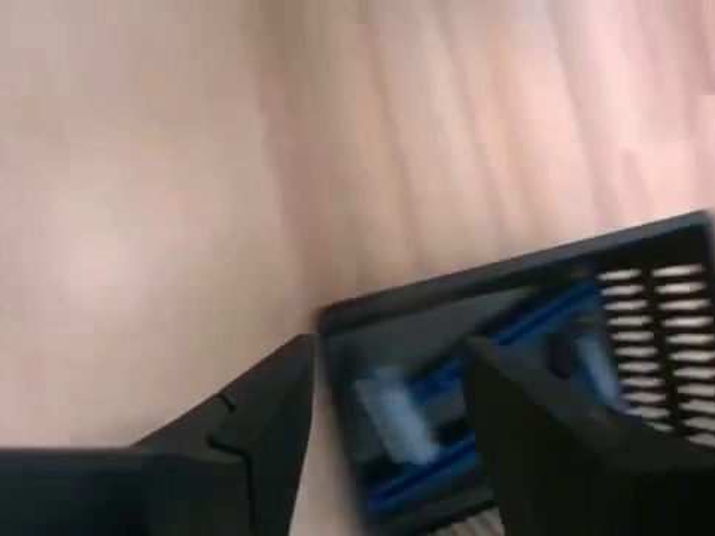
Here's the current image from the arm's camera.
farther object (the point at 411,459 | the point at 452,422): The point at 452,422.
the point at 419,463 range from camera: 18.9cm.
depth of the point at 516,387: 8.0cm.
depth order the point at 249,189 vs the point at 598,58 - farther: The point at 598,58.
the point at 249,189 to the point at 598,58 straight line: 17.3cm.
the point at 318,492 distance from the point at 516,387: 12.9cm.
